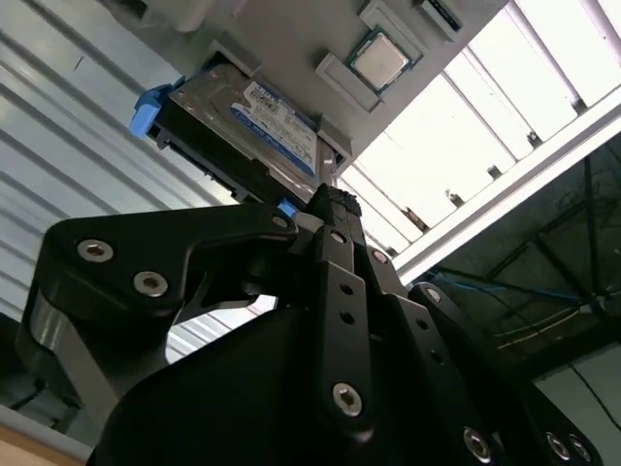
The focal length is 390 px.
depth reading for the surface at x=555, y=93 (cm)	31
the surface at x=97, y=123/the surface at x=252, y=368 farther from lens	surface at x=97, y=123
true distance the surface at x=228, y=326 to the surface at x=307, y=92 (cm)	28
the surface at x=307, y=92 observed depth (cm)	30
